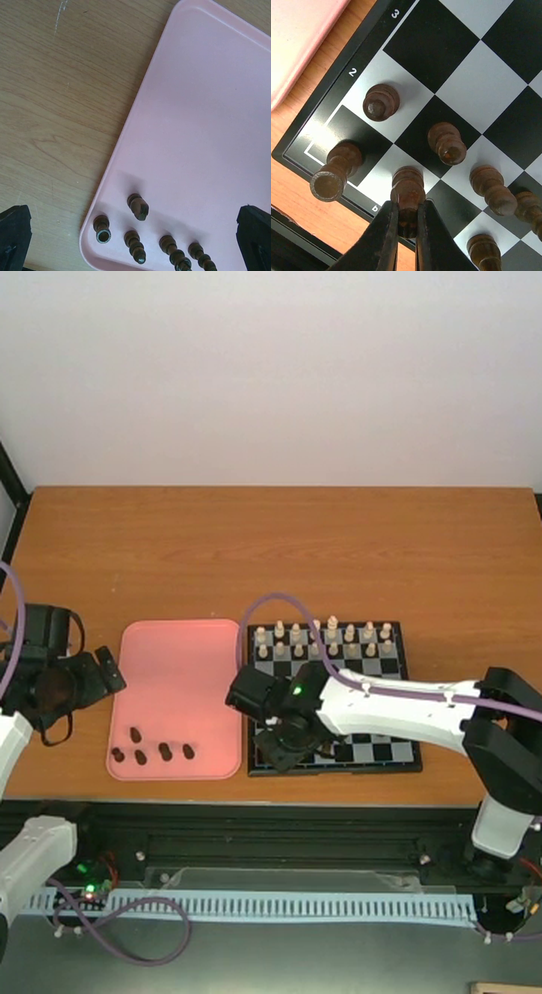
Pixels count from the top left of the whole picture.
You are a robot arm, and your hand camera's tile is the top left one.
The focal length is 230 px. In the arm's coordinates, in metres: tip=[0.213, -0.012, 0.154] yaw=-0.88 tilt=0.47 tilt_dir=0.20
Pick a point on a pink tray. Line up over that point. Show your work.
Pink tray: pixel (226, 114)
Where the gripper would land: (102, 168)
Error right in the image ≈ 0.144 m
Error up in the image ≈ 0.058 m
Image right, in the arm's axes = (cos(yaw), sin(yaw)) = (cos(-0.88), sin(-0.88)) = (0.637, -0.771)
Image up, in the arm's axes = (-sin(yaw), cos(yaw)) = (0.771, 0.637)
Move = error right * image right + error up * image up = 0.144 * (0.637, -0.771) + 0.058 * (0.771, 0.637) = (0.136, -0.074) m
Goal = tip + move = (0.213, -0.012) + (0.136, -0.074) = (0.349, -0.086) m
Length of the move = sqrt(0.136^2 + (-0.074)^2) = 0.155 m
Lined up to begin with (within 0.02 m)? 0.155 >= 0.02, so no
